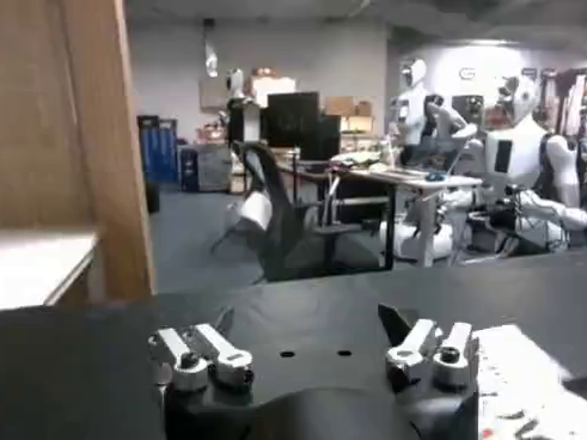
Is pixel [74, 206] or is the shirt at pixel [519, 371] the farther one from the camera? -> Pixel [74, 206]
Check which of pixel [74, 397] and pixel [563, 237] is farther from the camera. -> Pixel [563, 237]
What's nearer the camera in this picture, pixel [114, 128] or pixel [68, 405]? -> Pixel [68, 405]
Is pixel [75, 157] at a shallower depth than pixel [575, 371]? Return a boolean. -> False
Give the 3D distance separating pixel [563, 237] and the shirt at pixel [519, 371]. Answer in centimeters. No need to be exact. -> 209 centimeters
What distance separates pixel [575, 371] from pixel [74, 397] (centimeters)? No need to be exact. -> 52 centimeters
